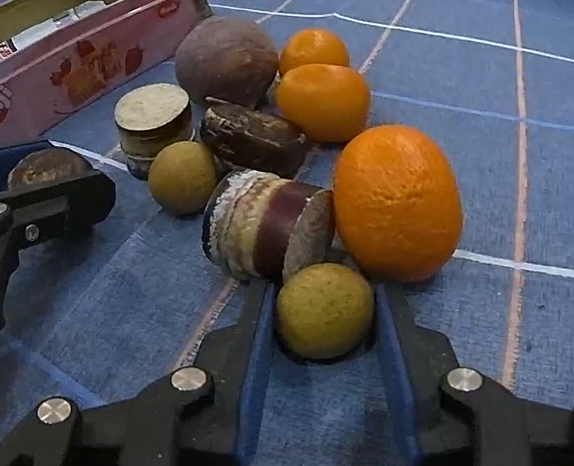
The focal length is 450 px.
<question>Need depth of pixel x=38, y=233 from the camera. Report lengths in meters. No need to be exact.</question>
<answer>About 0.12m</answer>
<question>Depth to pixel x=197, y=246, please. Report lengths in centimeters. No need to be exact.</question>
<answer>About 16cm</answer>
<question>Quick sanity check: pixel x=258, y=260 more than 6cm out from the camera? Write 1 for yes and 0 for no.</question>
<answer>1</answer>
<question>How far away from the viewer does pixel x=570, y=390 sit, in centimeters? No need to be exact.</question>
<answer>About 11cm</answer>
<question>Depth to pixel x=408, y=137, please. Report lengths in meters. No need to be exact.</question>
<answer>About 0.12m</answer>
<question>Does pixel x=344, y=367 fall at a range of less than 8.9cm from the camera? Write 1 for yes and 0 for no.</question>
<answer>0</answer>
